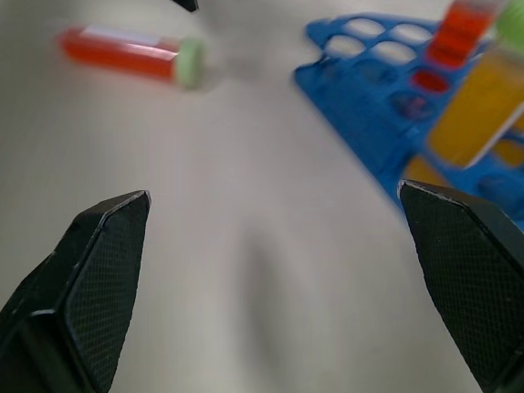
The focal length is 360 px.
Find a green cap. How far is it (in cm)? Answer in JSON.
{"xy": [190, 58], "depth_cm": 24.8}
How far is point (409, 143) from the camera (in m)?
0.198
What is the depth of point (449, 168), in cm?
18.5
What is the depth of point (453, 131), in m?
0.178
